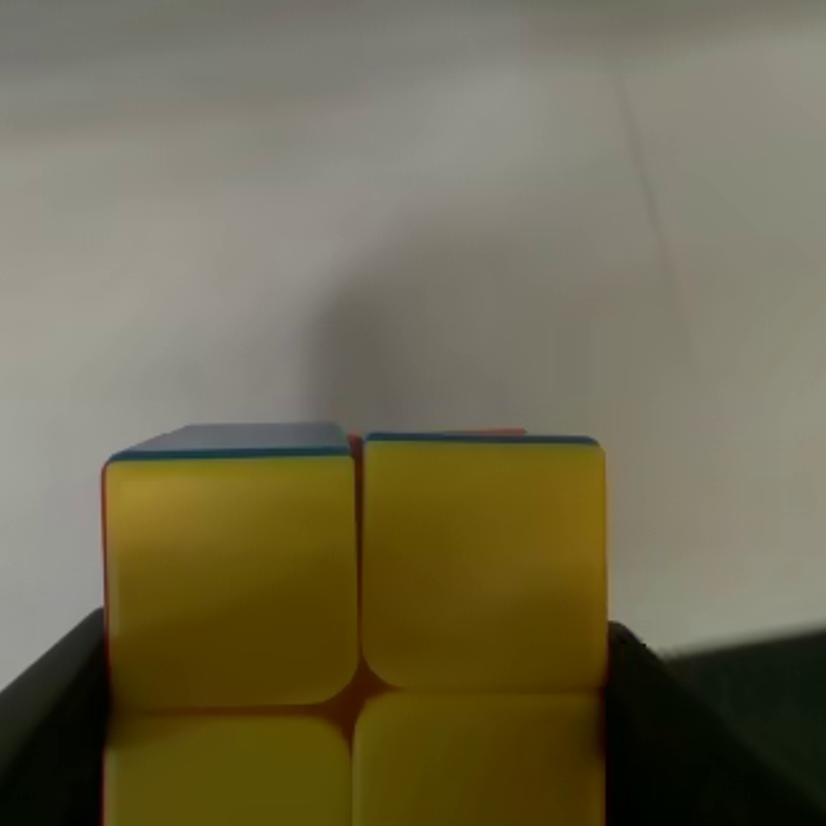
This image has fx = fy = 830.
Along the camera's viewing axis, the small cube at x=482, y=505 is 8 centimeters out.
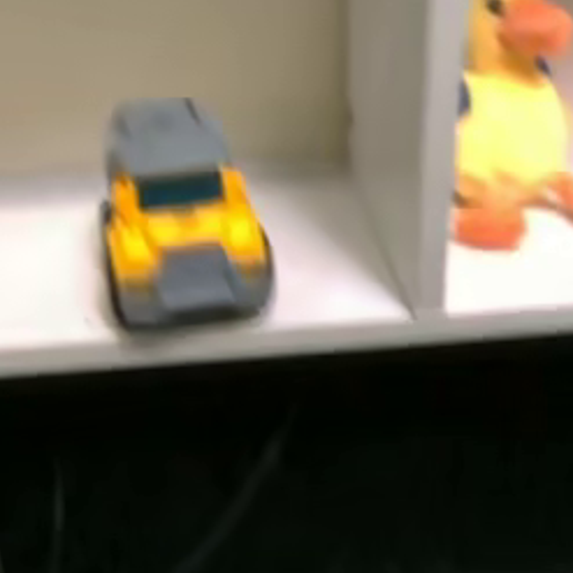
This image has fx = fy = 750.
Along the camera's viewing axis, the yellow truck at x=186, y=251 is 27 centimeters out.
